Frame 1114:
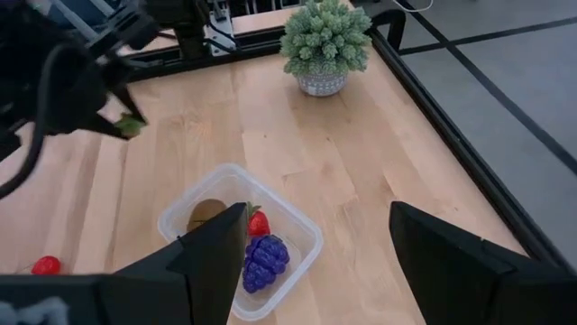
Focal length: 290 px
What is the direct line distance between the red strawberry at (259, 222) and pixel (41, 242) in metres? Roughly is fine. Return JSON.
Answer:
{"estimate_m": 0.30}
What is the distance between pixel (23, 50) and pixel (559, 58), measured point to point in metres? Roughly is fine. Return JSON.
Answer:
{"estimate_m": 2.66}
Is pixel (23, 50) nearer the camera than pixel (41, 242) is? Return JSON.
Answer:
{"estimate": true}
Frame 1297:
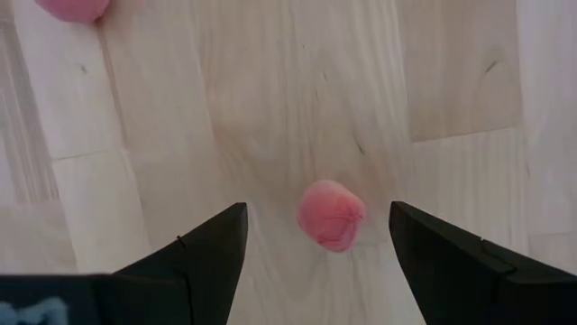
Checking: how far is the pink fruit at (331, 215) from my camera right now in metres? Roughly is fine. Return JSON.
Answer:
{"estimate_m": 0.12}
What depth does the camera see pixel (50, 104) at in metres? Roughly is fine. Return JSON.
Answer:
{"estimate_m": 0.15}
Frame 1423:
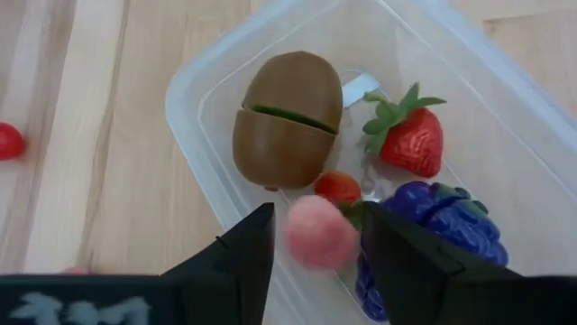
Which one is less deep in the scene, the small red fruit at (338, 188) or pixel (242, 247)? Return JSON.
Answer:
{"estimate": "pixel (242, 247)"}
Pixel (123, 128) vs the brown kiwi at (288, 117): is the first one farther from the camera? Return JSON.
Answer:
{"estimate": true}
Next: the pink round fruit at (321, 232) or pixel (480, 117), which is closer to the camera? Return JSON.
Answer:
{"estimate": "pink round fruit at (321, 232)"}
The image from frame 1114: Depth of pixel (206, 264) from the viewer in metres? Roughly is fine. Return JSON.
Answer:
{"estimate_m": 0.07}
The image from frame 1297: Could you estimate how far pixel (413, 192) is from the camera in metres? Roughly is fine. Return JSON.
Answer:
{"estimate_m": 0.14}
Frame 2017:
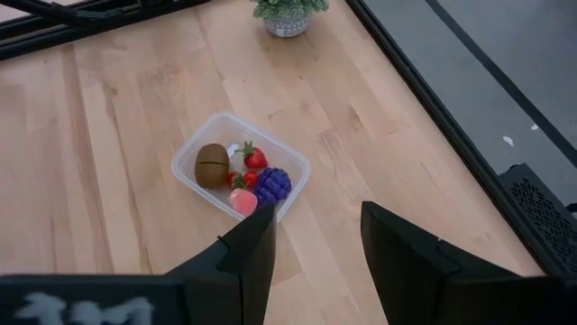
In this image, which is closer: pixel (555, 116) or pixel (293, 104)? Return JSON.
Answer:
{"estimate": "pixel (293, 104)"}
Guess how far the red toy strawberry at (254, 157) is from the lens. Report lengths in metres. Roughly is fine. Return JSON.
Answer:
{"estimate_m": 0.43}
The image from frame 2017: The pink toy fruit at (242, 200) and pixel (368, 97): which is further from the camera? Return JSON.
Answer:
{"estimate": "pixel (368, 97)"}
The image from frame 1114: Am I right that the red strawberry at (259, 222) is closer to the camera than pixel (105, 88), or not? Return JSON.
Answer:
{"estimate": false}
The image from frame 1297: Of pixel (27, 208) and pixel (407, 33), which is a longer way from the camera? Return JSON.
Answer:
{"estimate": "pixel (27, 208)"}
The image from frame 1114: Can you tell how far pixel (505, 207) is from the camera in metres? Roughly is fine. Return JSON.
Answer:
{"estimate_m": 0.36}
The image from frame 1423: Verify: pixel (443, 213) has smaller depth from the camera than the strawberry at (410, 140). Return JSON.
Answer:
{"estimate": true}
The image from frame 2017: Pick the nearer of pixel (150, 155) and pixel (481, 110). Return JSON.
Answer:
{"estimate": "pixel (150, 155)"}
